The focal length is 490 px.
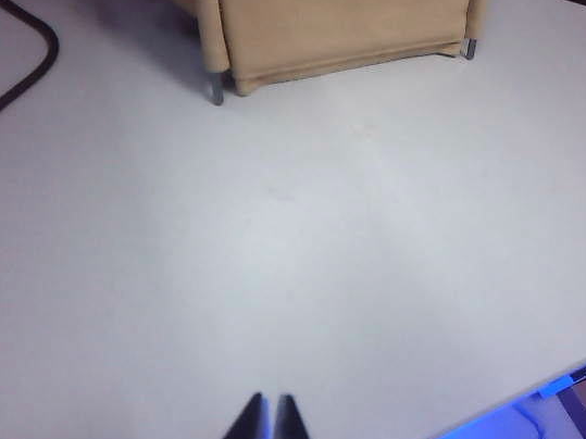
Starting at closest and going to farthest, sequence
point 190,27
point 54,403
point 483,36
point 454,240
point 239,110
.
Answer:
point 54,403, point 454,240, point 239,110, point 190,27, point 483,36

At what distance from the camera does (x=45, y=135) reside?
0.227 metres

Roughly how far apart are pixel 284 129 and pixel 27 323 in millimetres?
145

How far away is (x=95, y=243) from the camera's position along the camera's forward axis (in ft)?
0.657

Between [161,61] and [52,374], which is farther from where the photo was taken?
[161,61]

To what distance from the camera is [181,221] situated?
21.4 cm

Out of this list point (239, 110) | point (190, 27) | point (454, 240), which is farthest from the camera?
point (190, 27)

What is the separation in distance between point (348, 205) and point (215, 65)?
0.096 meters

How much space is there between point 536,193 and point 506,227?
1.50 inches

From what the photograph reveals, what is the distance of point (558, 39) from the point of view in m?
0.385

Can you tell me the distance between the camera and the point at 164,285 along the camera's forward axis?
0.641 ft

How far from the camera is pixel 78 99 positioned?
243mm

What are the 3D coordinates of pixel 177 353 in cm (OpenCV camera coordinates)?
(-4.1, 4.8, 18.1)

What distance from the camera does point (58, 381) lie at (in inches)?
6.64

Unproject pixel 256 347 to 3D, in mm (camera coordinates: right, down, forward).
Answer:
(-14, 48, 188)

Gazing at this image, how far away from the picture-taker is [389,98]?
29.4cm

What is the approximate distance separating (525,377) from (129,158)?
19.6cm

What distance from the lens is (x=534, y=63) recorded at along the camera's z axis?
35.4 cm

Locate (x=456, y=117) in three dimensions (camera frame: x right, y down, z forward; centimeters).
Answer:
(10.0, -6.2, 29.6)

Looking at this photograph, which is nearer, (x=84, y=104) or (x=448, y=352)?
(x=448, y=352)

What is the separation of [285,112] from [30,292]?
0.488 feet

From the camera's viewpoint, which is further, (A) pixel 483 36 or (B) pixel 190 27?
(A) pixel 483 36

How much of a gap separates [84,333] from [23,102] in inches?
4.74
